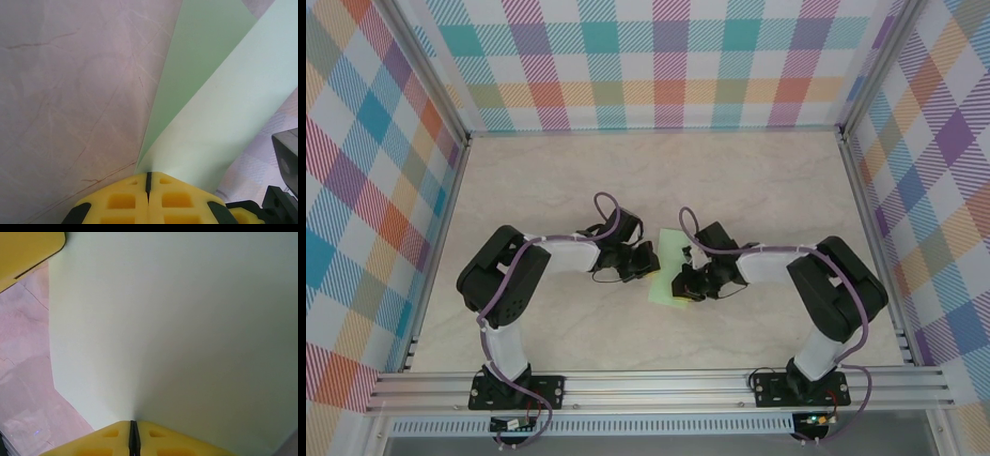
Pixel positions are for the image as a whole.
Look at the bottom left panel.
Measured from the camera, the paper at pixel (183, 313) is 6.2 cm away.
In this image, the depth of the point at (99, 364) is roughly 9.5 cm.
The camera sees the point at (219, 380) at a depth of 6.3 cm.
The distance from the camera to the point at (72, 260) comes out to 8.2 cm.
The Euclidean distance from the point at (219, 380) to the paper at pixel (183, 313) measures 2.0 cm.
